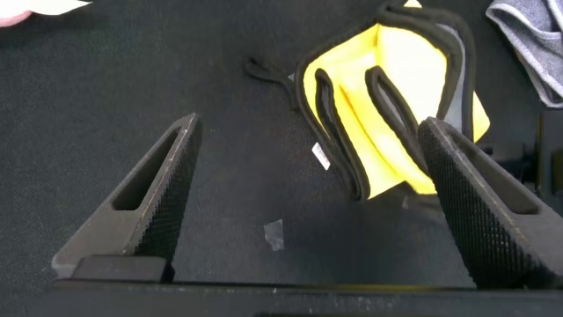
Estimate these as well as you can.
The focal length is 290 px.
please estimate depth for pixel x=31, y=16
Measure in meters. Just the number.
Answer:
0.24
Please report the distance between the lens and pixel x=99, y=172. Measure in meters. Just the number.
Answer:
0.24
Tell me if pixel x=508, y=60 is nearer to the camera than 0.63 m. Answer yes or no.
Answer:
Yes.
